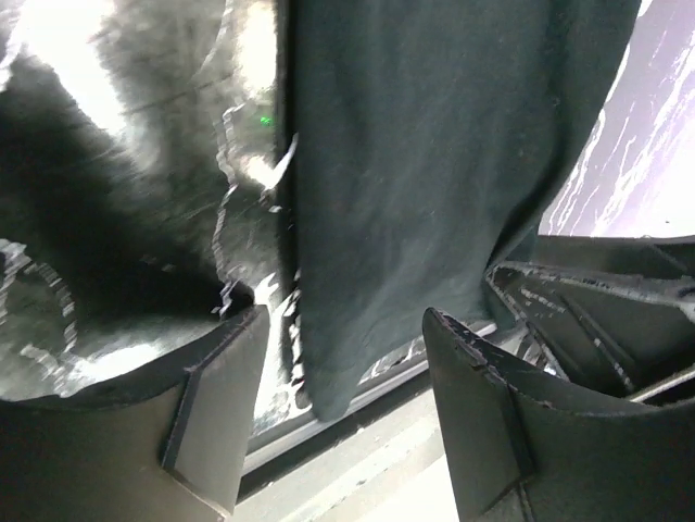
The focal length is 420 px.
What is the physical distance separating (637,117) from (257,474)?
1.121 feet

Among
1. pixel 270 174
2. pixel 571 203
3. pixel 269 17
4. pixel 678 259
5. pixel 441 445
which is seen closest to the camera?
pixel 269 17

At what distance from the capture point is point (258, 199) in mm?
127

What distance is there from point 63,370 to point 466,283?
0.169 meters

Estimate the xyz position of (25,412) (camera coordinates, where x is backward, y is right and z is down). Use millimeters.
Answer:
(-43, -33, 15)

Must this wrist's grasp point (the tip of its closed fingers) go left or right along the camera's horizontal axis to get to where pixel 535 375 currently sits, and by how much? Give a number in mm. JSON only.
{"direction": "right", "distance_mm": 41}

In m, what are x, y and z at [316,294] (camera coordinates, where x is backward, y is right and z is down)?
(-0.154, -0.012, 0.011)

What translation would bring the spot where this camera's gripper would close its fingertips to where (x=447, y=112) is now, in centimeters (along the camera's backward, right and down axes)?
(-0.3, 3.8, -7.4)

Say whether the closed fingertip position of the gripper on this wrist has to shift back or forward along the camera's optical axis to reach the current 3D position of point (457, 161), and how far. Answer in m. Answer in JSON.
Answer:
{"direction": "forward", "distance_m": 0.020}

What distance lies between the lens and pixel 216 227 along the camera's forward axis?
0.122 m

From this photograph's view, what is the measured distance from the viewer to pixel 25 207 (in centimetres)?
9.0

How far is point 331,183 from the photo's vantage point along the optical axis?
13.4 cm

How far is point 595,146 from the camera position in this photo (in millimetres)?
276

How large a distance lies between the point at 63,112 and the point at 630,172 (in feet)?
1.312

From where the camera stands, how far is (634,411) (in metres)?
0.063

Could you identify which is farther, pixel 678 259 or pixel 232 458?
pixel 678 259

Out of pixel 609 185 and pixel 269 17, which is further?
pixel 609 185

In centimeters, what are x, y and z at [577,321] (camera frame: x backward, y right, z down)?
(-19.1, 10.4, 2.6)

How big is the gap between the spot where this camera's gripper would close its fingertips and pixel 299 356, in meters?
0.040

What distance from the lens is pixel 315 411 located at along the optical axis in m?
0.205

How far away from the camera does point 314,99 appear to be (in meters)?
0.118

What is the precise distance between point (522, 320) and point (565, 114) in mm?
97

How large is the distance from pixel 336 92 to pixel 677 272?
0.649 feet

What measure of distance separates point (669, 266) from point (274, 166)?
205 mm

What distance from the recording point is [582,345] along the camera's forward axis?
0.192m

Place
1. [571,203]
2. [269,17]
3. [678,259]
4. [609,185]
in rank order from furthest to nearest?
[609,185]
[571,203]
[678,259]
[269,17]

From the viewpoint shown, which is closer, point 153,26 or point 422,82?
point 153,26
